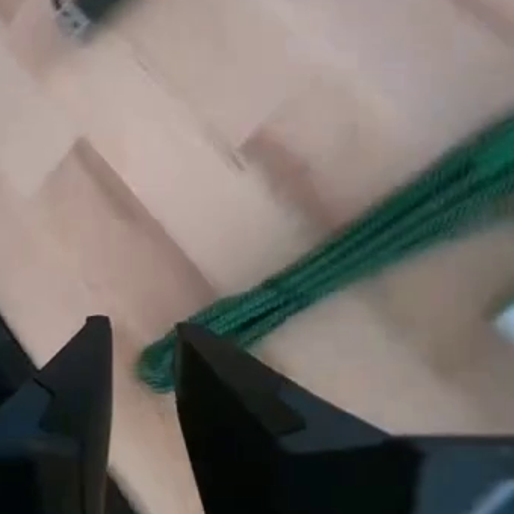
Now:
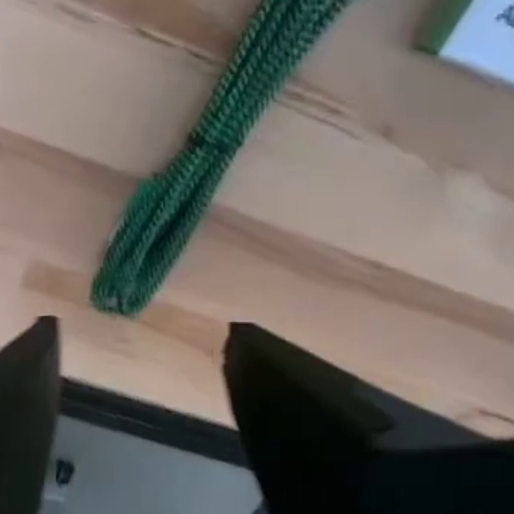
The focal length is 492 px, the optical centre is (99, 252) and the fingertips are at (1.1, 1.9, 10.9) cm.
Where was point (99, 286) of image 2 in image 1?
[146, 357]
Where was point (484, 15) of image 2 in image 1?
out of view
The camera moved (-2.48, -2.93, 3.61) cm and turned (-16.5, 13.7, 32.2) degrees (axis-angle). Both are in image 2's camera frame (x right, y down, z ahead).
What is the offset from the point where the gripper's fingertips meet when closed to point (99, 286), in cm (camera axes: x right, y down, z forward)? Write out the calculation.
In image 1: (146, 357)
Lens distortion: small
Corrected for the turn = (146, 357) rotated by (16.5, -13.7, -32.2) degrees = (42, 212)
Parallax in y = 212 - 286 = -74 px
Pixels from centre = 212 - 252 = -40 px
Depth = (focal length · move down - pixels from centre · move ahead) / parallax = (492 · (-2.93) - (-40) · 3.61) / (-74) = (-1441.56 - (-144.4)) / (-74) = -1297.16 / (-74) = 17.5 cm
Right of the camera = (x - centre x) · depth / focal length = (99 - 99) · 17.5 / 492 = 0.0 cm
Down from the camera = (y - centre y) · depth / focal length = (286 - 252) · 17.5 / 492 = 1.2 cm
From the fingertips = (right, down, depth) - fingertips = (0.0, 1.2, 17.5) - (1.1, 1.9, 10.9) = (-1.1, -0.7, 6.6) cm
Between the fingers? no
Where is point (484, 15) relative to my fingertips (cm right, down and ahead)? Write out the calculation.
In image 1: out of view, so can't triangulate
Estimated depth ≈ 12.2 cm
Right of the camera ≈ 9.7 cm
Down from the camera ≈ -6.0 cm
From the fingertips = (right, down, depth) - fingertips = (9.7, -6.0, 12.2) - (1.1, 1.9, 10.9) = (8.6, -7.9, 1.3) cm
Between the fingers? no
